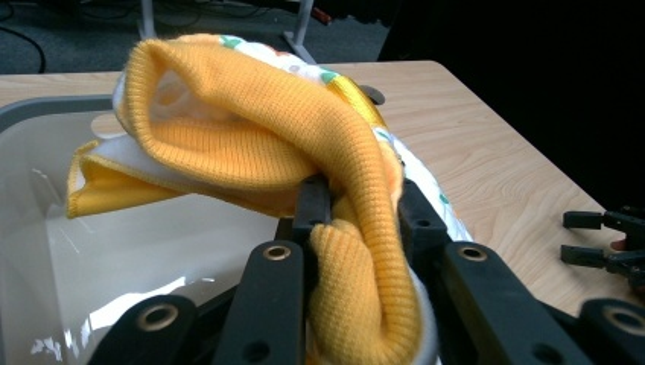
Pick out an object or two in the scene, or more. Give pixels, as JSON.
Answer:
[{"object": "orange knit", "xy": [251, 128]}]

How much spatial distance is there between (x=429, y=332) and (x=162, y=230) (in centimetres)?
25.4

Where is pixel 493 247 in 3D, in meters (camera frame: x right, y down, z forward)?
(0.197, 0.074, 0.378)

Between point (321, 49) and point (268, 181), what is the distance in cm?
200.7

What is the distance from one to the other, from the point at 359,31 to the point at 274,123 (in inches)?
96.56

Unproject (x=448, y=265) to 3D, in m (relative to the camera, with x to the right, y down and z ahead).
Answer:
(0.027, 0.018, 0.070)

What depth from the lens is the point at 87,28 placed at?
1419mm

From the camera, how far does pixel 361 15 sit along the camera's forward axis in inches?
93.84

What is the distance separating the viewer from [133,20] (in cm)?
155.9

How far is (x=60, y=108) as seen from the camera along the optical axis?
215 millimetres

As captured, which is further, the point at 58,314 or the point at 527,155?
the point at 527,155

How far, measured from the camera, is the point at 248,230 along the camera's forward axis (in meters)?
0.295

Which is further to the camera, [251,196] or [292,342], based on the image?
[251,196]

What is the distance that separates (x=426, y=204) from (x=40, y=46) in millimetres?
1707

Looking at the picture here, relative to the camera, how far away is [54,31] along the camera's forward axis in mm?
1344

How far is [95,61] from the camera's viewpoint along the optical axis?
1.307 m

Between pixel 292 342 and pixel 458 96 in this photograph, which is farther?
pixel 458 96

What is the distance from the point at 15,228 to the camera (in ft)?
0.665
